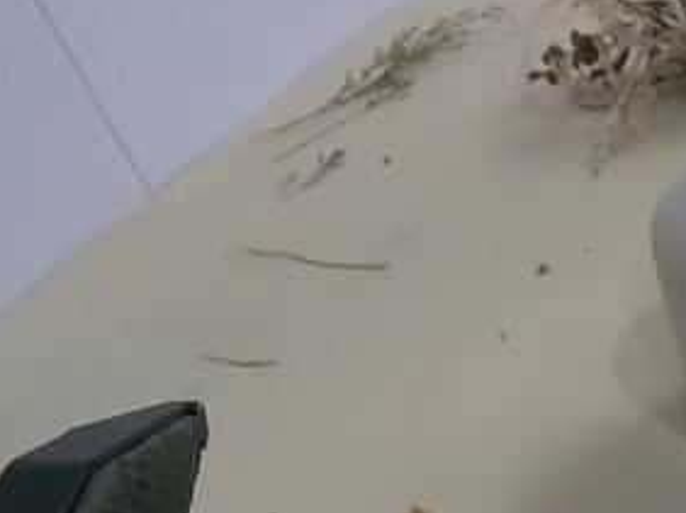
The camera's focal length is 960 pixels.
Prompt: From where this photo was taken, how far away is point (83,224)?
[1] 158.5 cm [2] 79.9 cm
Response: [2]

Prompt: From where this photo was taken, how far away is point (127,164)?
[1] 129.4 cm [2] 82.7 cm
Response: [2]

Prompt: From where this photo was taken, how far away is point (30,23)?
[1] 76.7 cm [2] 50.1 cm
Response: [1]

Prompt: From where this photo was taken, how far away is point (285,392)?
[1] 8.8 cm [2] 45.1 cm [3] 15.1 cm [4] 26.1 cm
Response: [2]

